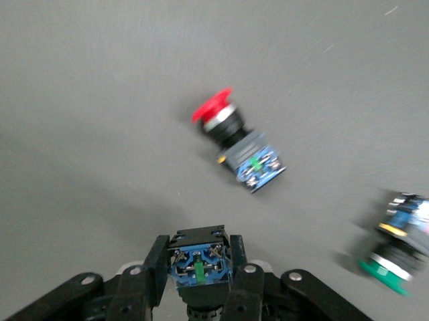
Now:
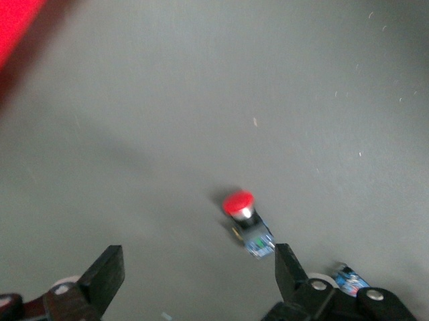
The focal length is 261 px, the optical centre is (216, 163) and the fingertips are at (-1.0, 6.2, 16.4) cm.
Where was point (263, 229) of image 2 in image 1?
[256, 140]
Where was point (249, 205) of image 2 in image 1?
[226, 102]
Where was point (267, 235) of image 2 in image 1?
[266, 150]
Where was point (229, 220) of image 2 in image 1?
[210, 146]
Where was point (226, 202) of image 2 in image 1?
[196, 113]
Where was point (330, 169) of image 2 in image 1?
[347, 45]
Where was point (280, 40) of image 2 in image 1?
out of view
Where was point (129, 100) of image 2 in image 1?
out of view
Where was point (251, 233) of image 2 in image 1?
[240, 152]
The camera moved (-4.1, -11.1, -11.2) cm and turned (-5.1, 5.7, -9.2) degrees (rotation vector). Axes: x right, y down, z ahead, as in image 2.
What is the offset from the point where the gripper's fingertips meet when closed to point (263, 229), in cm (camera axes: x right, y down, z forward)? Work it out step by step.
Match in image 1: (256, 140)
Lens distortion: small
With the camera's turn undone = (256, 140) rotated by (5.1, -5.7, 9.2) degrees = (235, 121)
Shift in y = 121 - 229 = -108 px
Pixels from centre = 121 - 163 = -42 px
Depth = (focal length · move down - pixels from centre · move ahead) / shift = (261 · (-11.1) - (-42) · (-11.2)) / (-108) = (-2897.1 - 470.4) / (-108) = -3367.5 / (-108) = 31.2 cm
Right of the camera = (x - centre x) · depth / focal length = (263 - 216) · 31.2 / 261 = 5.6 cm
Down from the camera = (y - centre y) · depth / focal length = (229 - 163) · 31.2 / 261 = 7.9 cm
Offset = (right, down, depth) - fingertips = (5.6, 7.9, 31.2) - (-1.0, 6.2, 16.4) = (6.6, 1.7, 14.8) cm
Between the fingers? no
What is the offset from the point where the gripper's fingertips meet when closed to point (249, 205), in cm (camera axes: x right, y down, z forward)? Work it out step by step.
Match in image 1: (226, 102)
Lens distortion: small
With the camera's turn undone = (226, 102) rotated by (5.1, -5.7, 9.2) degrees = (212, 77)
Shift in y = 77 - 205 = -128 px
Pixels from centre = 77 - 163 = -86 px
Depth = (focal length · move down - pixels from centre · move ahead) / shift = (261 · (-11.1) - (-86) · (-11.2)) / (-128) = (-2897.1 - 963.2) / (-128) = -3860.3 / (-128) = 30.2 cm
Right of the camera = (x - centre x) · depth / focal length = (249 - 216) · 30.2 / 261 = 3.8 cm
Down from the camera = (y - centre y) · depth / focal length = (205 - 163) · 30.2 / 261 = 4.9 cm
Offset = (right, down, depth) - fingertips = (3.8, 4.9, 30.2) - (-1.0, 6.2, 16.4) = (4.8, -1.3, 13.8) cm
Between the fingers? no
